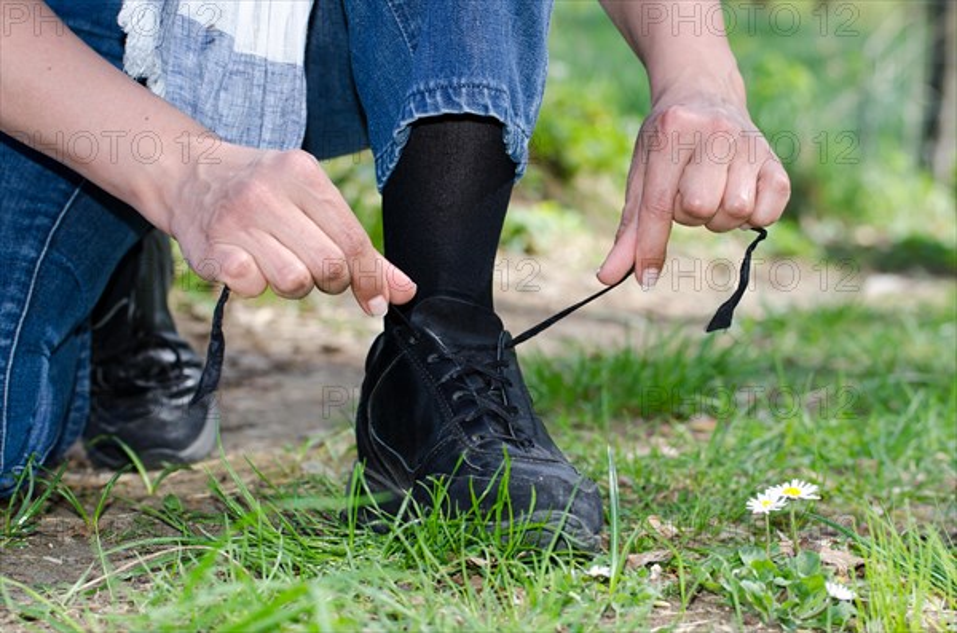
As far as I can tell, the black sock is 1204 millimetres from the camera.
The camera's distance to the black sneaker @ (464, 428) comes out to 1194 millimetres.
The z-distance from the camera to the spot at pixel (389, 488) is 1228 millimetres.
The spot at pixel (498, 367) has a depth from the camera of 1228 millimetres.
distance from the black sock @ (448, 206) to the black sneaker @ (464, 428) is roughly 151 millimetres
